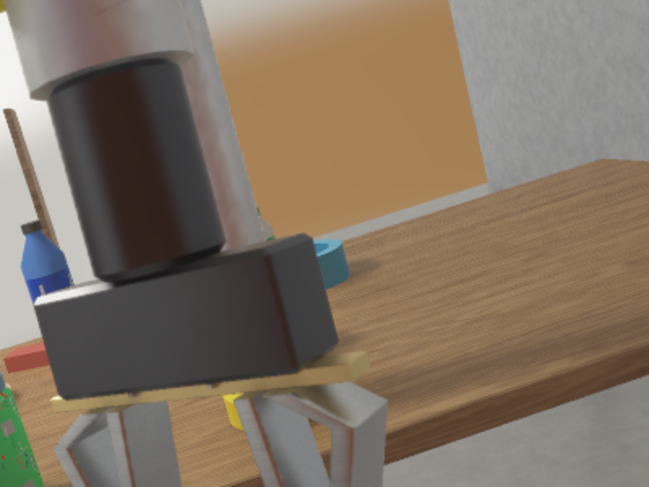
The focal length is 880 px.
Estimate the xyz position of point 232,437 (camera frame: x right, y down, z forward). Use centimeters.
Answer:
(-8.4, 17.9, 79.9)

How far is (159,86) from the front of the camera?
0.907 ft

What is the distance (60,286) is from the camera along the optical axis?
1239 millimetres

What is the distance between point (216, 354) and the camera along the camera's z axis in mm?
274

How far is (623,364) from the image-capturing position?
798 millimetres

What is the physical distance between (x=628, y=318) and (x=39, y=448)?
592 millimetres

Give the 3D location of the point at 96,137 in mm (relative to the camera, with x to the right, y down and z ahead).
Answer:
(-72, -34, 270)

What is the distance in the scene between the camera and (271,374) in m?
0.268

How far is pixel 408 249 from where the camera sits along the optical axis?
1326mm

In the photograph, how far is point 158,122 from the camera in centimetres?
27.4

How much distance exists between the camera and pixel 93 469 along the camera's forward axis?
0.319 metres
